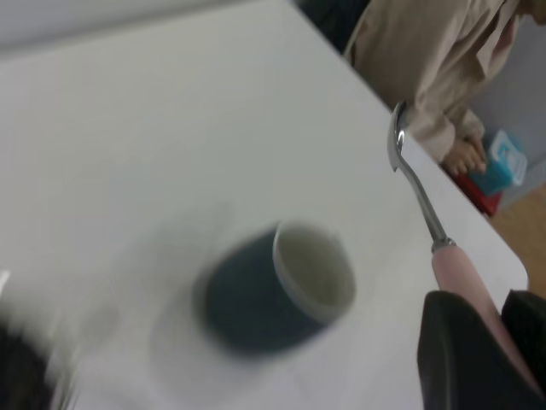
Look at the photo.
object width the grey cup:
8 cm
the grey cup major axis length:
11 cm
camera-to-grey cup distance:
33 cm
